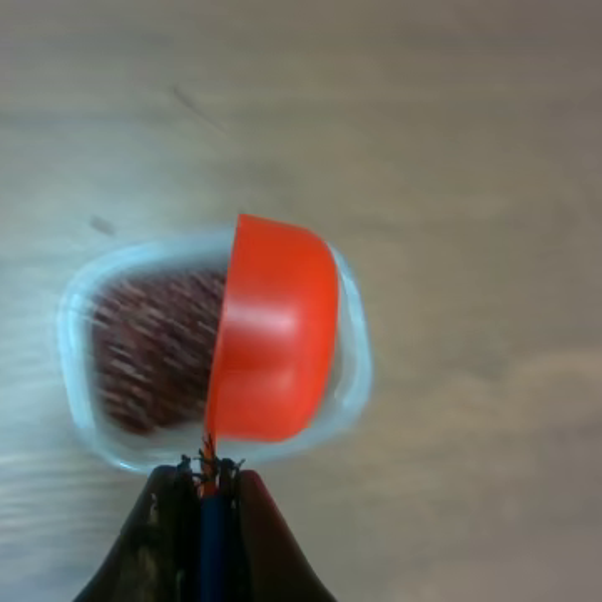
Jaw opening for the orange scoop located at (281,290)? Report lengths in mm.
28 millimeters.
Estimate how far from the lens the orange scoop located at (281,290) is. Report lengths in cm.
12.6 centimeters.
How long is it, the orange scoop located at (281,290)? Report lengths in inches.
2.1 inches.
